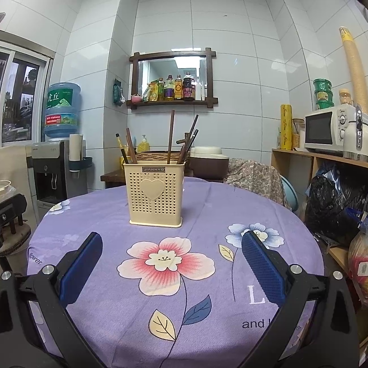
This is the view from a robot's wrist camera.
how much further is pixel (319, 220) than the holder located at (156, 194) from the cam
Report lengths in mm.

211 millimetres

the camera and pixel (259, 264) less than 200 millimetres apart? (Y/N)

Y

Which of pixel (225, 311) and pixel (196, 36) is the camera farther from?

pixel (196, 36)

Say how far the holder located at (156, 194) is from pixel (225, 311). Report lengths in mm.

291 millimetres

